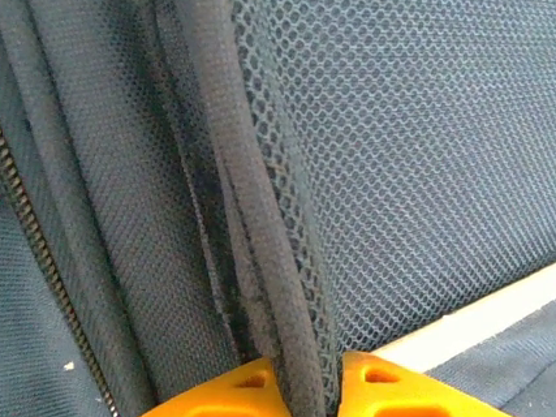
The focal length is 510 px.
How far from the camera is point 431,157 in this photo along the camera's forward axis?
0.104 metres

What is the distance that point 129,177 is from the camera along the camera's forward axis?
9.1cm

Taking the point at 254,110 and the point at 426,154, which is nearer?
the point at 254,110

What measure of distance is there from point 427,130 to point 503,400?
72 mm

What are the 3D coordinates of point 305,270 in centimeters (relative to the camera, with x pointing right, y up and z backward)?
(0.4, -0.9, -7.4)

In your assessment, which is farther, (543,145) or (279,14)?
(543,145)

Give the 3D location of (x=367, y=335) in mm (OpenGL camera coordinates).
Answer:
(18, -25, -100)

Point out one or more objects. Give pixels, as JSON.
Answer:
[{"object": "mesh side pocket", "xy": [276, 273]}]

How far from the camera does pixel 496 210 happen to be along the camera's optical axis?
0.387 ft

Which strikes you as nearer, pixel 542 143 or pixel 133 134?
pixel 133 134

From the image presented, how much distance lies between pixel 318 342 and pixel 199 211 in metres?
0.033

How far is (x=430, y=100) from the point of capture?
0.102 m

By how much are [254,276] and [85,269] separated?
1.57 inches

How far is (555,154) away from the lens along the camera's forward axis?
0.426ft

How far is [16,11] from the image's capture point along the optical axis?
0.088 m

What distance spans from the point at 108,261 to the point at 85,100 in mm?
30

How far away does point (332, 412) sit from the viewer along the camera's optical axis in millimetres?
72

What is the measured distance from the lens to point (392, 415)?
0.236 feet
